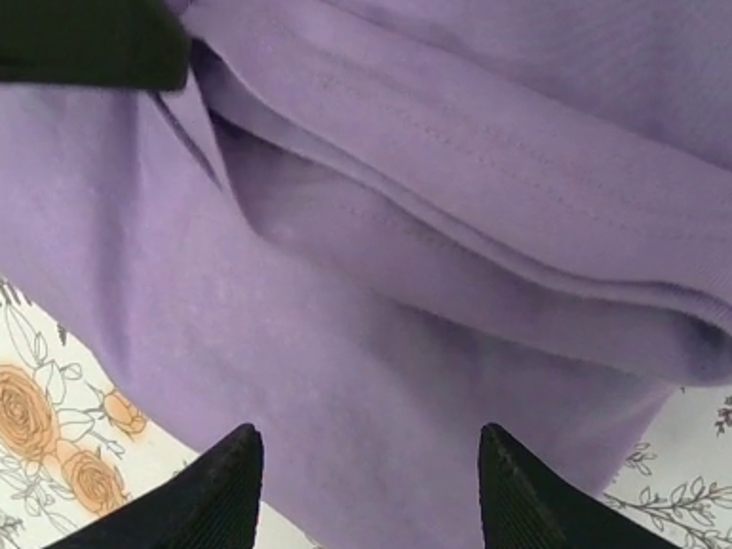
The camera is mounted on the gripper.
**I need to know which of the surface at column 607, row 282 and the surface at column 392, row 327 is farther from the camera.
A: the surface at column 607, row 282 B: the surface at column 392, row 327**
B

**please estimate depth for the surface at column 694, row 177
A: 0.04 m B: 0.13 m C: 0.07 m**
B

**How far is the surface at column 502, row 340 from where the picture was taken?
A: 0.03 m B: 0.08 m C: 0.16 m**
C

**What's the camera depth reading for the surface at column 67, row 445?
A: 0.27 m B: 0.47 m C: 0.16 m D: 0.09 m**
A

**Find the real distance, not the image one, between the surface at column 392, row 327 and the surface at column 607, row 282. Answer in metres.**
0.06 m

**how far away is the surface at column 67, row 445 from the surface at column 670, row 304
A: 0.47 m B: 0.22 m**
B

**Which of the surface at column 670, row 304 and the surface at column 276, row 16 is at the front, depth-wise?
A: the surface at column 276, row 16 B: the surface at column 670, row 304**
B

